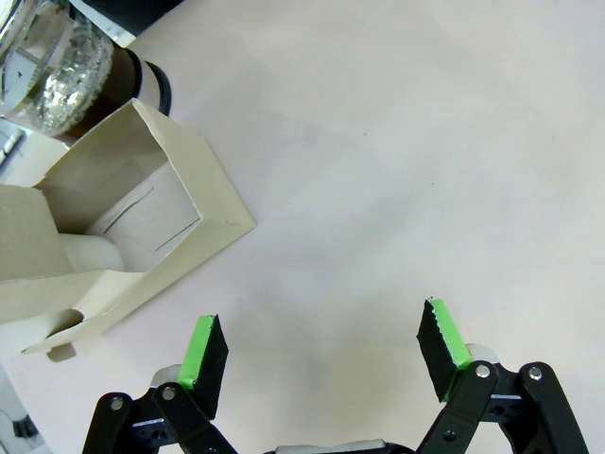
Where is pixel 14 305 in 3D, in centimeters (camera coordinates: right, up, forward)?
(-13.8, -3.5, 12.0)

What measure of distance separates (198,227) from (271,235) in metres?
0.084

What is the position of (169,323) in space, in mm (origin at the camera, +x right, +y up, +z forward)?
(-105, -72, 252)

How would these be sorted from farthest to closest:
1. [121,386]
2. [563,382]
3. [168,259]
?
[121,386]
[563,382]
[168,259]

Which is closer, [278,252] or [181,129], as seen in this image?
[181,129]

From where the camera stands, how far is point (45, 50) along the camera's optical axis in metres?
0.136

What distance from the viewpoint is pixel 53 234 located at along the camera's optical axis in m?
0.160

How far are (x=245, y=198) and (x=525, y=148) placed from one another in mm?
221

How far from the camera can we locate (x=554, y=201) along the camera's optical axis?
8.56 inches

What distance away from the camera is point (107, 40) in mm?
187

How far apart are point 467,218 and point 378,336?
0.106 metres

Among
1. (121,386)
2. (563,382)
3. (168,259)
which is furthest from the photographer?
(121,386)

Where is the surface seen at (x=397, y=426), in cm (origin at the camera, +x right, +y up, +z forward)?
(7.2, -14.7, 22.5)

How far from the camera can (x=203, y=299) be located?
0.819 feet

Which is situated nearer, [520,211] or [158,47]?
[520,211]

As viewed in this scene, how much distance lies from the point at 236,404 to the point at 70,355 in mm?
177

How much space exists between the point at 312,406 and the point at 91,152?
0.234m

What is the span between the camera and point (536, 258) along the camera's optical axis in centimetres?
21.8

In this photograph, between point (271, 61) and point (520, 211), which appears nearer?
point (520, 211)

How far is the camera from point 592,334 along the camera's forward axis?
0.205 m

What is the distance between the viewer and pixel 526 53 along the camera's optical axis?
0.225m

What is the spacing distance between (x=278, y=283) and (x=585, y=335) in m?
0.261

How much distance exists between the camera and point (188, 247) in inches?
7.29
